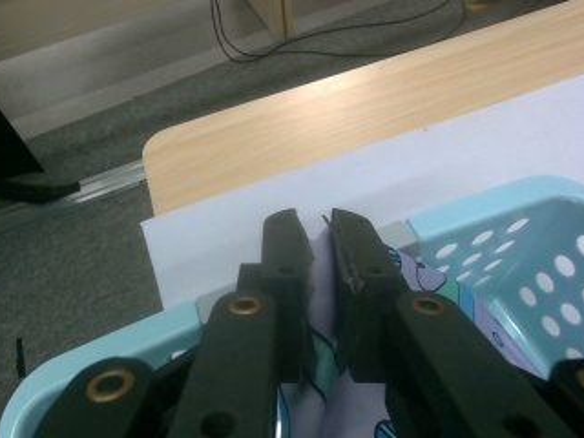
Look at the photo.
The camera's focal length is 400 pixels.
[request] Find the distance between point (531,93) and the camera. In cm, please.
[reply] 28.7 cm
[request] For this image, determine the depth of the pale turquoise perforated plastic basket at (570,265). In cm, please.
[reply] 15.8 cm
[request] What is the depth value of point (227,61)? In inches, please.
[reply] 54.7 in
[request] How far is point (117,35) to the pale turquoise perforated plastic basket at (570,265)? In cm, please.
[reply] 171.0 cm
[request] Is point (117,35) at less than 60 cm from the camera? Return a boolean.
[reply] false
